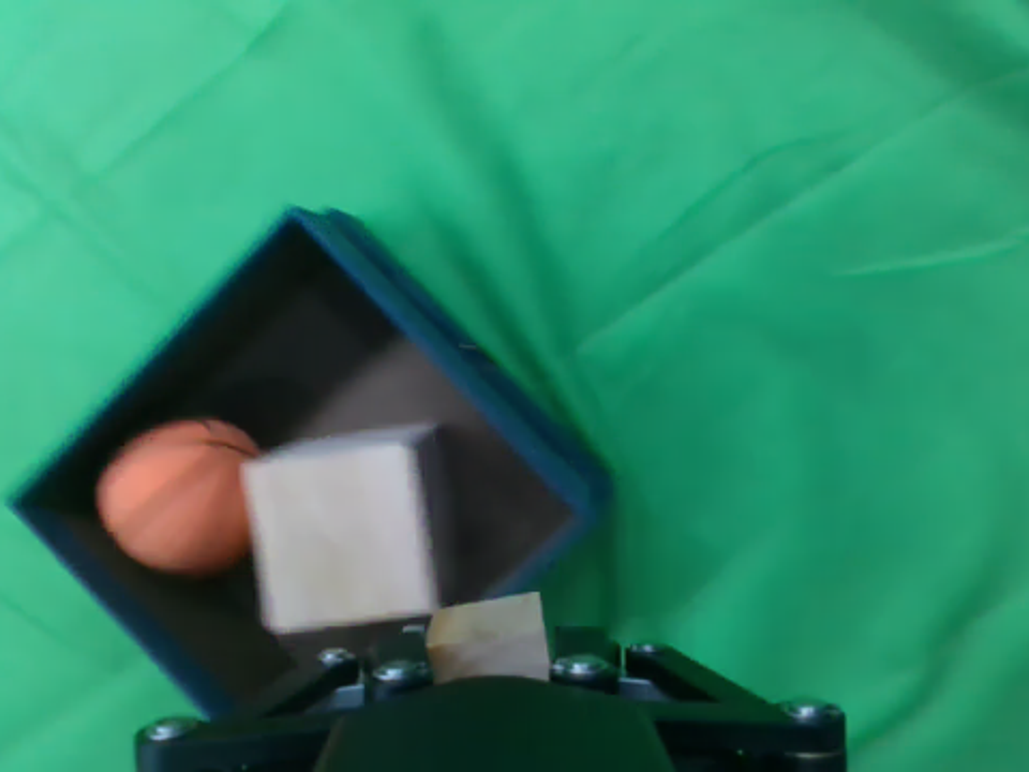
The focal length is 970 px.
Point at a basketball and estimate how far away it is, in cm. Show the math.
Pixel: (170, 498)
Edge pixels: (168, 574), (183, 420)
Apparent size = √((183 - 168)² + (574 - 420)²) = 155 px
Physical size ≈ 5.6 cm
Depth = focal length × physical size / apparent size = 970 × 5.6 / 155 = 35.0 cm
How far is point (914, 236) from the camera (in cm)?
36.9
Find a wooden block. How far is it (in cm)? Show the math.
Pixel: (344, 532)
Edge pixels: (253, 542), (427, 519)
Apparent size = √((427 - 253)² + (542 - 519)²) = 176 px
Physical size ≈ 6.2 cm
Depth = focal length × physical size / apparent size = 970 × 6.2 / 176 = 34.2 cm
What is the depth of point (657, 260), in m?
0.379
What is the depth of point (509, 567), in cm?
39.2
